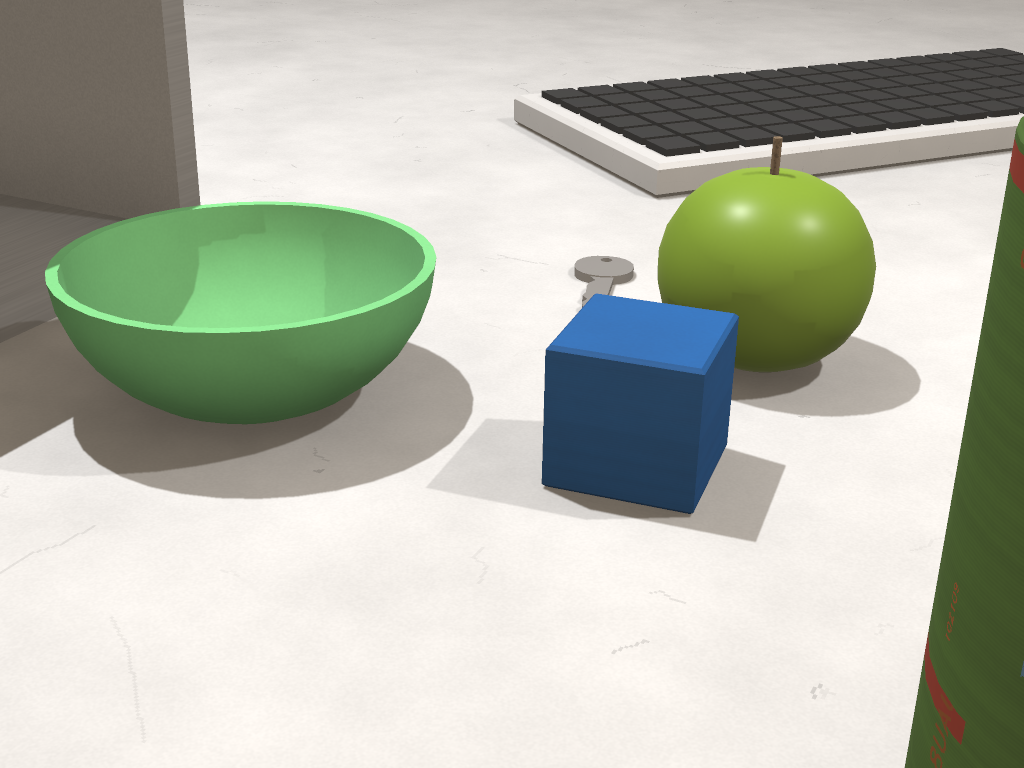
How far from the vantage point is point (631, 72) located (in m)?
0.752

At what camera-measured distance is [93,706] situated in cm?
25.0

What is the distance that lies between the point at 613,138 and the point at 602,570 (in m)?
0.310

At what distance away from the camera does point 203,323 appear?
394 mm

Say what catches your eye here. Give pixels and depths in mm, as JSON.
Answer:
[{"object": "bowl", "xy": [243, 288], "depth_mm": 402}, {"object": "key", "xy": [602, 274], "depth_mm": 451}]

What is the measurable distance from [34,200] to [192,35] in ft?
1.211

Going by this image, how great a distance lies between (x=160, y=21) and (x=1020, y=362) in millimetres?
347

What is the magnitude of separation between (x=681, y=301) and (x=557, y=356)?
73 millimetres

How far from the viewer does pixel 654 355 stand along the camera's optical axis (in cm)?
30.6

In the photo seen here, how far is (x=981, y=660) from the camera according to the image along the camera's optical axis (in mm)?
167

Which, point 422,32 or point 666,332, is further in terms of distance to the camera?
point 422,32

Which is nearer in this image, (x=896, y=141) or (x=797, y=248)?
(x=797, y=248)

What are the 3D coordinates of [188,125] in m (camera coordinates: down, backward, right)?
(-0.087, -0.455, -0.108)

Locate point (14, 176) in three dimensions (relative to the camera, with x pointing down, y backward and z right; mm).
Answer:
(-75, -490, -179)

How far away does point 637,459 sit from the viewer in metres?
0.314

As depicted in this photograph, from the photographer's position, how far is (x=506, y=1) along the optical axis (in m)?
0.959

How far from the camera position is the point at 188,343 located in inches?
12.38

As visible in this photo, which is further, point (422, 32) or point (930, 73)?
point (422, 32)
